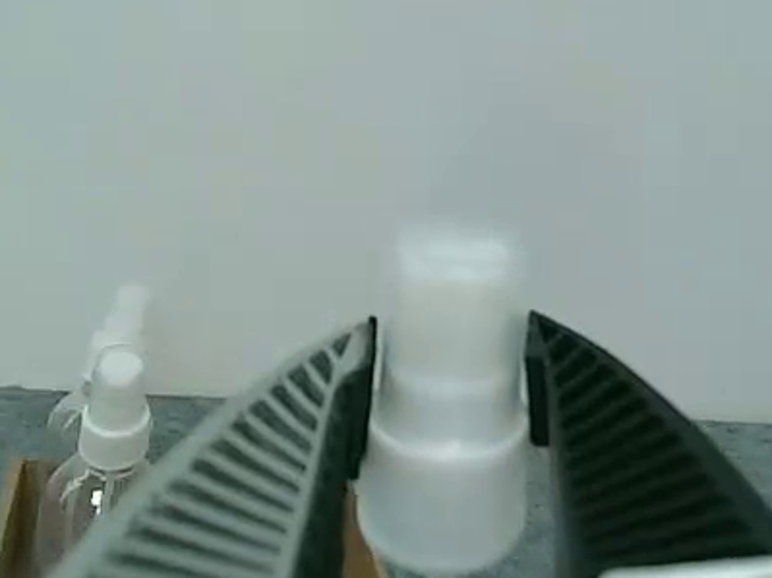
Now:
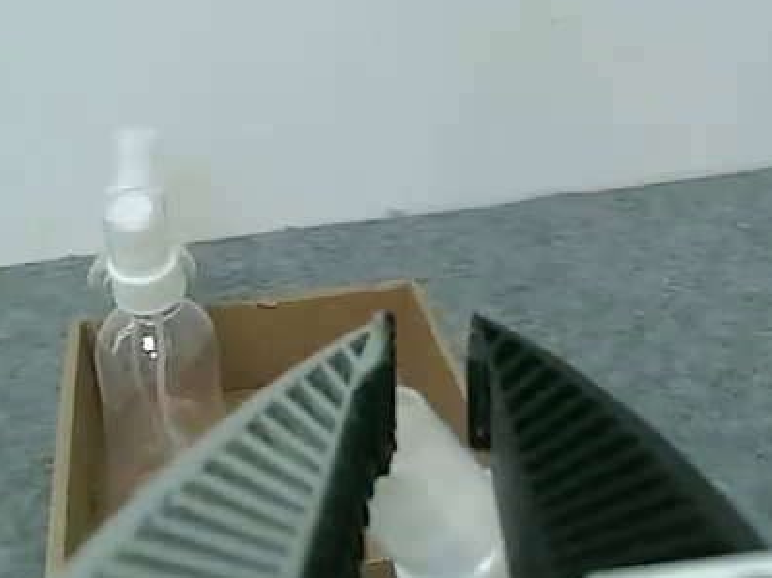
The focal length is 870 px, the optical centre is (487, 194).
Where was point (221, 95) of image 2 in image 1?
[207, 257]
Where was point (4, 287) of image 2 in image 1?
out of view
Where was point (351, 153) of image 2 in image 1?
[314, 334]
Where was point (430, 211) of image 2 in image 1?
hidden
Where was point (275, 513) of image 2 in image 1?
on the gripper
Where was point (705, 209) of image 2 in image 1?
hidden
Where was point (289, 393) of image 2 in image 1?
on the gripper
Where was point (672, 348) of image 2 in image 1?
out of view
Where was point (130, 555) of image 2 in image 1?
on the gripper
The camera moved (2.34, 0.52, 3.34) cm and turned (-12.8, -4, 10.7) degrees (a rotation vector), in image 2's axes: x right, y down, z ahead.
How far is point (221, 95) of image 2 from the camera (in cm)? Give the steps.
In image 1: (207, 257)
Lens distortion: small
Corrected for the turn = (207, 257) rotated by (12.8, 4, -10.7) degrees = (270, 108)
Shift in x = 270 - 221 = 49 px
Pixels from centre = 270 - 487 = -217 px
Depth = (focal length * move right - pixels from centre * move ahead) / shift = (870 * 2.34 - (-217) * 3.34) / 49 = (2035.8 - (-724.78)) / 49 = 2760.58 / 49 = 56.3 cm
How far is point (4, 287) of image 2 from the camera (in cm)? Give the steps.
In image 1: out of view, so can't triangulate
Depth ~ 53.6 cm
